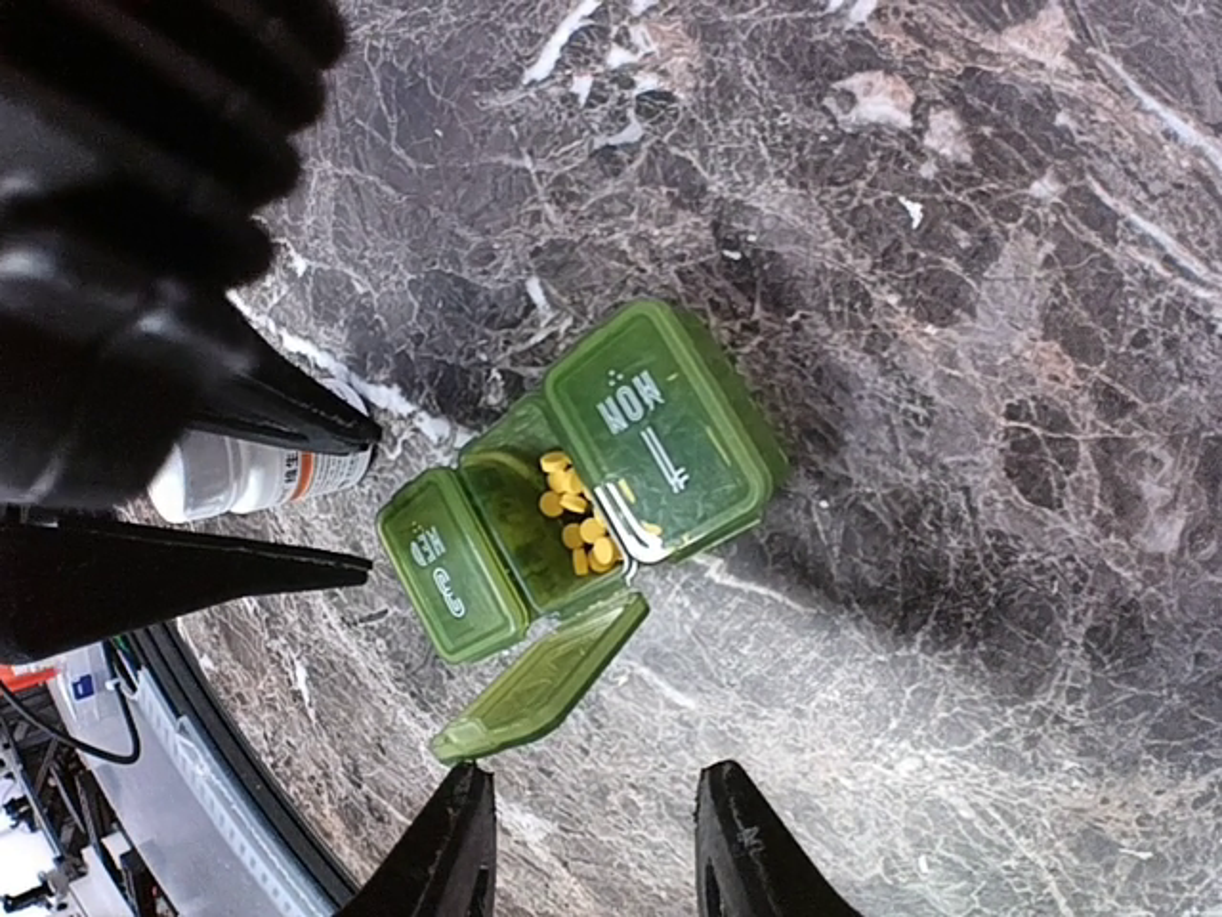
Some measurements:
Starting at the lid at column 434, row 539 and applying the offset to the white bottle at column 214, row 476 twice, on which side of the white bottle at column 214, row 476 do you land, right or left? Left.
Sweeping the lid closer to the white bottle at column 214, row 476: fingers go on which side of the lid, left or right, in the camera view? Right.
